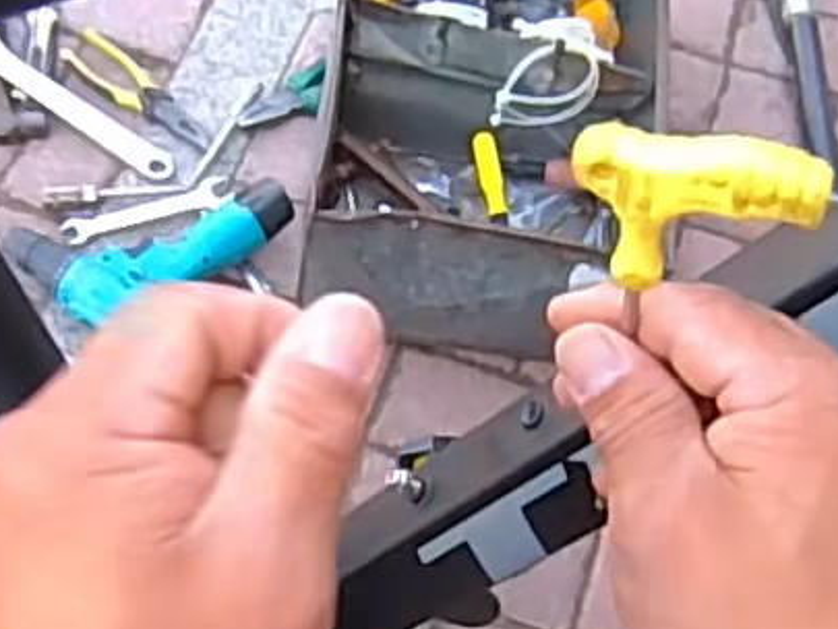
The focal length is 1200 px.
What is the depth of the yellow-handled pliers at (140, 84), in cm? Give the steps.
Opposite edges: (57, 30), (205, 139)
Physical size across the view ≈ 17.8 cm
Size in pixels = √((205 − 57)² + (139 − 30)²) = 184 px
Distance = focal length × physical size ÷ size in pixels = 1200 × 17.8 ÷ 184 = 116.1 cm
